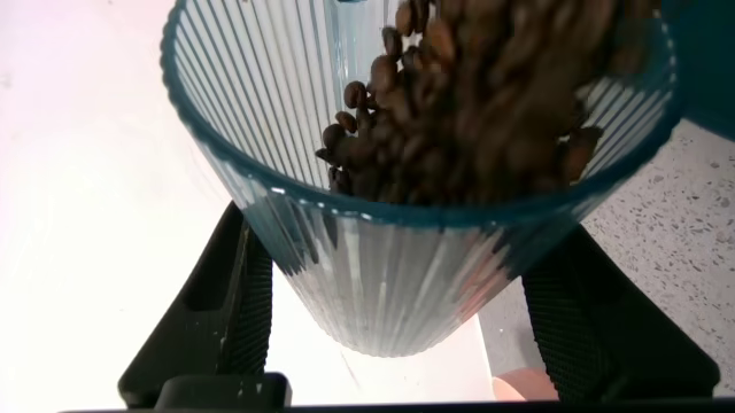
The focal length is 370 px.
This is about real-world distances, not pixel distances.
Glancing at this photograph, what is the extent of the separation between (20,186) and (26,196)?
12 mm

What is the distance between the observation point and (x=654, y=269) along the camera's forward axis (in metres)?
0.231

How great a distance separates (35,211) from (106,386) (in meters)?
0.236

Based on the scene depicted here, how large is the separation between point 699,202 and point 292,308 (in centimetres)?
43.5

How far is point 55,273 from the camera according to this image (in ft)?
1.375

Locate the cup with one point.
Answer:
(391, 240)

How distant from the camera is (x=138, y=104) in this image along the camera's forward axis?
1.308 feet

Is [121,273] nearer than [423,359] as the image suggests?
Yes

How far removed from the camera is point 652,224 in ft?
0.713

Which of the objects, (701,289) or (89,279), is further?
(89,279)

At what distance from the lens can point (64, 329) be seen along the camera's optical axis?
43.7 centimetres

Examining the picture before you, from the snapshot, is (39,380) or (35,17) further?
(39,380)

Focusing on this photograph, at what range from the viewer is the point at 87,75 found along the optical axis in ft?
1.259

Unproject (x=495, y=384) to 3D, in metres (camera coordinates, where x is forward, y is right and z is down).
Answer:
(0.427, 0.157, 0.209)

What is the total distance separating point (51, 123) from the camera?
386 millimetres

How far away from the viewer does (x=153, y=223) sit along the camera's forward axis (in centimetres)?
43.2

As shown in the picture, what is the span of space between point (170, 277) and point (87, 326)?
0.367 feet

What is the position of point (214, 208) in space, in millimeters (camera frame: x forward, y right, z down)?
(446, -176, 4)
